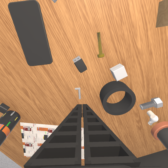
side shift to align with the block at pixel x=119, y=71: Right by 0.102 m.
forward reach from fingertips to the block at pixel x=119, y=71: 0.156 m.
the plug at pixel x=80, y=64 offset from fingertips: Left by 0.005 m, up by 0.014 m, forward by 0.178 m.
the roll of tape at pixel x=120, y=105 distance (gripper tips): 0.247 m.
